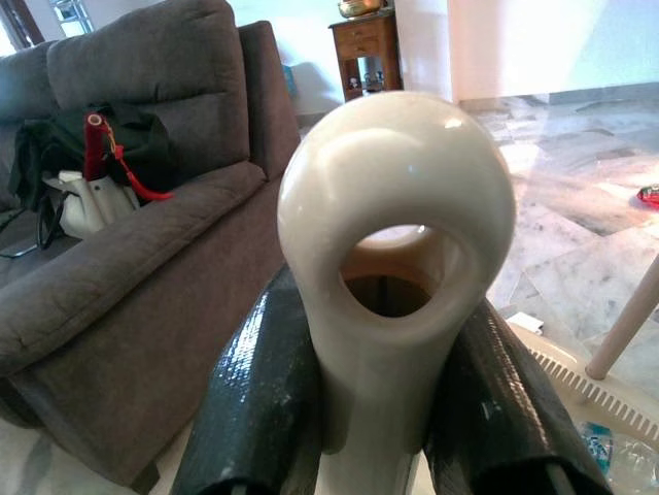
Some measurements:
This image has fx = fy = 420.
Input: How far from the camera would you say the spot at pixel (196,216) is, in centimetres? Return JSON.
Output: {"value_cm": 90.1}
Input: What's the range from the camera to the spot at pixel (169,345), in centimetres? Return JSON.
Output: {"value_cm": 88.3}
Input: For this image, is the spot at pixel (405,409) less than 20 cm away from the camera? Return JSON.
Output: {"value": true}
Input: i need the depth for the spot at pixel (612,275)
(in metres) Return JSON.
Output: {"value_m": 1.195}
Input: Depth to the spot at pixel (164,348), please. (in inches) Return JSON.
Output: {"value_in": 34.5}
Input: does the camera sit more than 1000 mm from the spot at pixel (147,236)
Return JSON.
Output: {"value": false}
